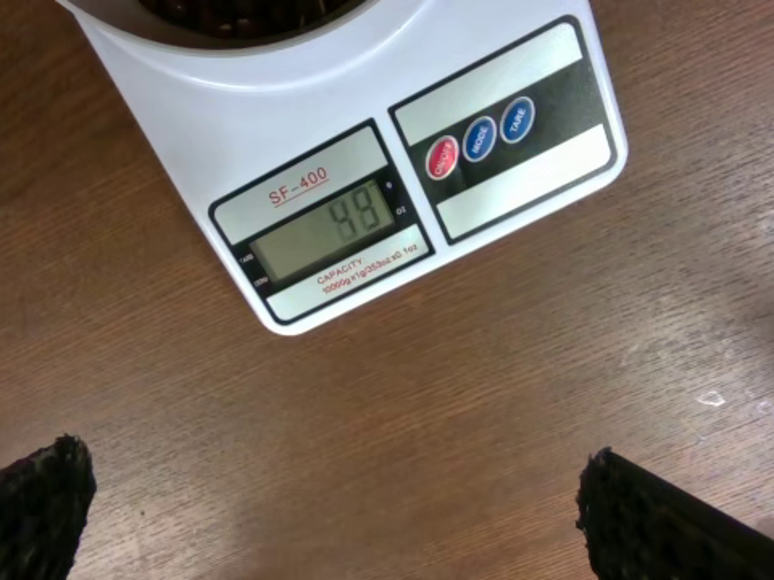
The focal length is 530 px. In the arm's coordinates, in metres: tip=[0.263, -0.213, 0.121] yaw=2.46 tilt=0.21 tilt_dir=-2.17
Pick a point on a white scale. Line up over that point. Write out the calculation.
White scale: at (371, 142)
Where the gripper would land: (349, 305)
Offset right in the image ~ 0.007 m
Offset up in the image ~ 0.063 m
Image right, in the arm's axes = (cos(yaw), sin(yaw)) = (cos(2.46), sin(2.46)) = (-0.777, 0.630)
Image up, in the arm's axes = (-sin(yaw), cos(yaw)) = (-0.630, -0.777)
Move = offset right * image right + offset up * image up = 0.007 * (-0.777, 0.630) + 0.063 * (-0.630, -0.777) = (-0.045, -0.045) m
New position = tip + move = (0.263, -0.213) + (-0.045, -0.045) = (0.218, -0.258) m
Length of the move = sqrt((-0.045)**2 + (-0.045)**2) = 0.064 m
Already lined up (within 0.02 m)? 0.064 >= 0.02, so no
